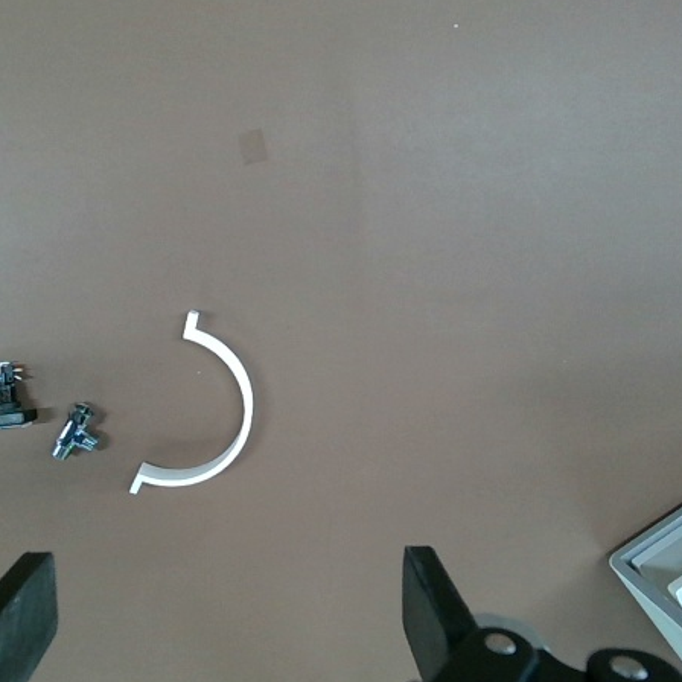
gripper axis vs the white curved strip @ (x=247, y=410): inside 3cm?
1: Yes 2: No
2
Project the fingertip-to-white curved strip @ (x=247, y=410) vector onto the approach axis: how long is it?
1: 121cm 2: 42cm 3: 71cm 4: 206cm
2
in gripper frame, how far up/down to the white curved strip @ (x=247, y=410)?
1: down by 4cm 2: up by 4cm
1
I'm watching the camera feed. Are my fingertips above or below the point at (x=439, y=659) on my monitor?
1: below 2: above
2
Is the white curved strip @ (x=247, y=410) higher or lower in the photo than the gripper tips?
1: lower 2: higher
2
